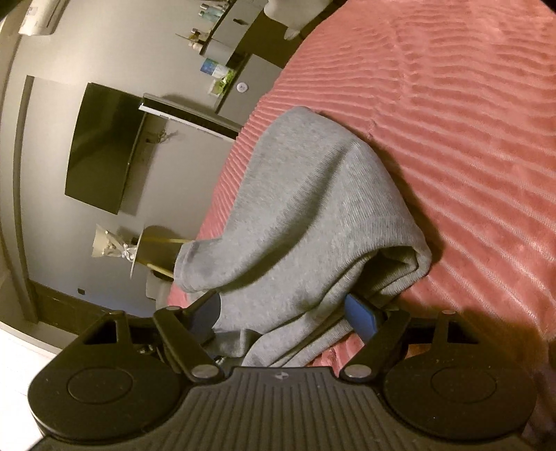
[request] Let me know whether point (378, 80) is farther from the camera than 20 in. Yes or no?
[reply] no
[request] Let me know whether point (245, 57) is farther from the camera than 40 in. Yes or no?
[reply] yes
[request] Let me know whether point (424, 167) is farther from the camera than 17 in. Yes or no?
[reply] no
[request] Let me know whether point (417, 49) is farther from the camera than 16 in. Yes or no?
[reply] no
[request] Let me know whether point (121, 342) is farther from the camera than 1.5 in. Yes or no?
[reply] yes
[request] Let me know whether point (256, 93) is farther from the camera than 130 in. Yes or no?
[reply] no
